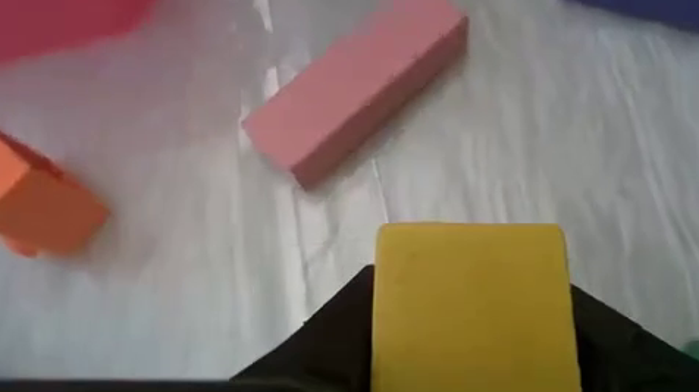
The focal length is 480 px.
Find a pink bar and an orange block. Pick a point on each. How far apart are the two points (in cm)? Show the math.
Pink bar: at (357, 81), depth ≈ 14.3 cm
Orange block: at (12, 193), depth ≈ 12.1 cm
Offset in the image plane ≈ 9.4 cm
Depth offset = 14.3 - 12.1 = 2.2 cm
Straight-line distance = √(offset in the image plane² + depth offset²) = √(9.4² + 2.2²) = 9.7 cm
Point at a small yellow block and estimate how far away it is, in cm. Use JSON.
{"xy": [470, 326], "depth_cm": 6.6}
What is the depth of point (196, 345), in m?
0.134
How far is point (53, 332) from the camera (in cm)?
13.8
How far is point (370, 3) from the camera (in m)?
0.175
